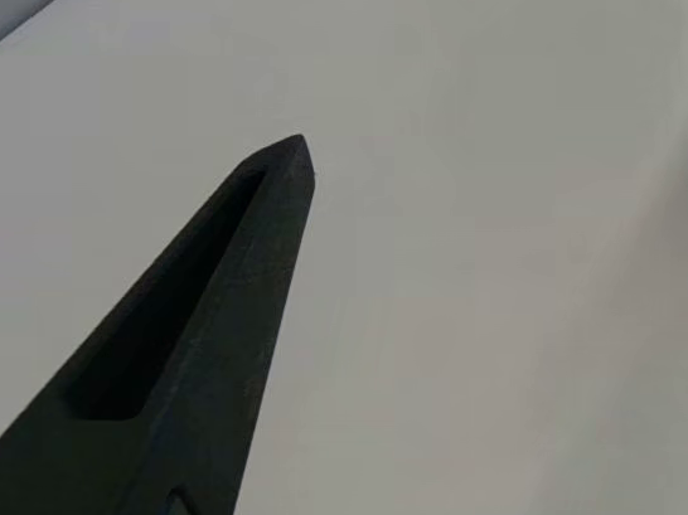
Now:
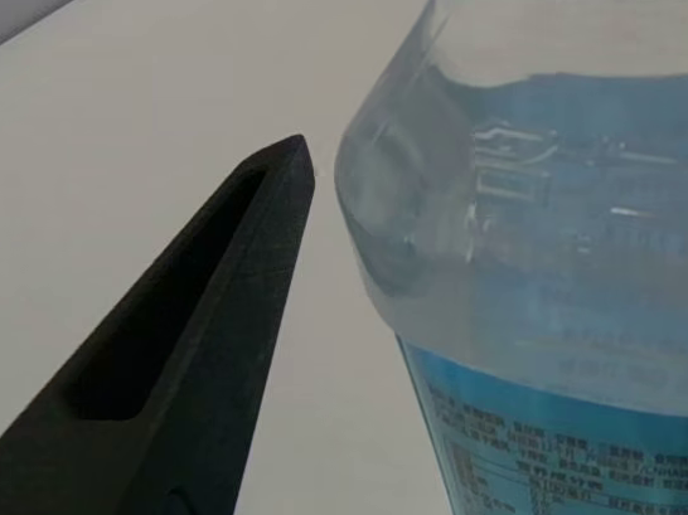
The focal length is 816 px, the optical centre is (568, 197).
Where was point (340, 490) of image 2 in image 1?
[642, 32]
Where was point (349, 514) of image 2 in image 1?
[647, 43]
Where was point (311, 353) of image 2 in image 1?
out of view
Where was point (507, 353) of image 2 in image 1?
out of view
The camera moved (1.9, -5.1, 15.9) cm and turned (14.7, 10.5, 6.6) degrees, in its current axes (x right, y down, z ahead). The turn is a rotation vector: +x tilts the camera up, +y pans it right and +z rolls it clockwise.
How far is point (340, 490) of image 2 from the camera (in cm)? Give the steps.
In image 1: (642, 32)
Lens distortion: small
With the camera's turn undone = (642, 32) rotated by (-14.7, -10.5, -6.6) degrees = (484, 245)
Shift in y = 245 − 490 = -245 px
Pixels from centre = 245 − 197 = 48 px
Depth = (focal length × move down − pixels from centre × move ahead) / shift = (816 × (-5.1) − 48 × 15.9) / (-245) = (-4161.6 − 763.2) / (-245) = -4924.8 / (-245) = 20.1 cm
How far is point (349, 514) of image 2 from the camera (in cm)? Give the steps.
In image 1: (647, 43)
Lens distortion: small
With the camera's turn undone = (647, 43) rotated by (-14.7, -10.5, -6.6) degrees = (491, 255)
Shift in y = 255 − 514 = -259 px
Pixels from centre = 255 − 197 = 58 px
Depth = (focal length × move down − pixels from centre × move ahead) / shift = (816 × (-5.1) − 58 × 15.9) / (-259) = (-4161.6 − 922.2) / (-259) = -5083.8 / (-259) = 19.6 cm
